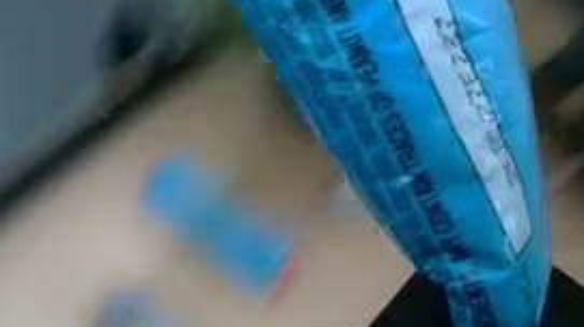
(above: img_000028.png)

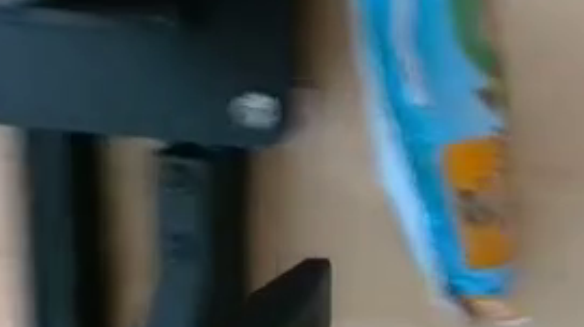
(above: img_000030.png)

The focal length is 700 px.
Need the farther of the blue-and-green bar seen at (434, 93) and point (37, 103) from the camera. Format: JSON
{"value": "point (37, 103)"}

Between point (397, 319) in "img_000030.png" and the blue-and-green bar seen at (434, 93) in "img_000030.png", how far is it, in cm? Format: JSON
{"value_cm": 7.8}

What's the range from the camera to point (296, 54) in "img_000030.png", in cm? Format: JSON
{"value_cm": 18.6}

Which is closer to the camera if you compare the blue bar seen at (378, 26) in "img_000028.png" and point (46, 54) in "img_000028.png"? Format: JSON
{"value": "blue bar seen at (378, 26) in \"img_000028.png\""}

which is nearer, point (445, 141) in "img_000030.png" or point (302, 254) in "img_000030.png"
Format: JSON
{"value": "point (445, 141) in \"img_000030.png\""}

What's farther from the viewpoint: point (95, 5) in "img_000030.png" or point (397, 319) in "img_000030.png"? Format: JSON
{"value": "point (397, 319) in \"img_000030.png\""}

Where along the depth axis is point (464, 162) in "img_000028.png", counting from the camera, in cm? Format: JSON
{"value_cm": 7.5}

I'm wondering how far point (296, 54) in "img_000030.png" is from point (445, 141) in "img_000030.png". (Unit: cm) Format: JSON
{"value_cm": 4.6}

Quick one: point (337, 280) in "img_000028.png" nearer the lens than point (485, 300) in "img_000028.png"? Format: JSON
{"value": false}

